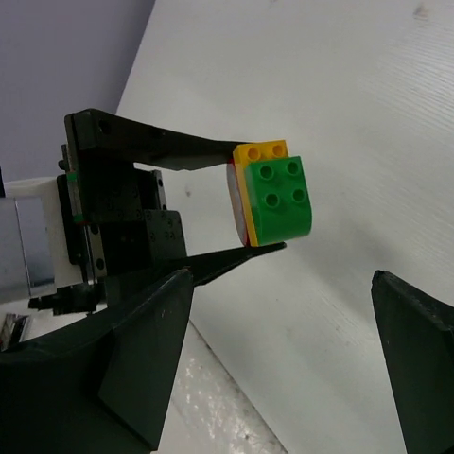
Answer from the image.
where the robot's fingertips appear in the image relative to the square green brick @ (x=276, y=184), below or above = below
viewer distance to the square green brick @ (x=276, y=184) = 8.3 in
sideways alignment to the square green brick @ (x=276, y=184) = 0.1 in to the left
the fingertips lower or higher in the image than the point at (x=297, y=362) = higher
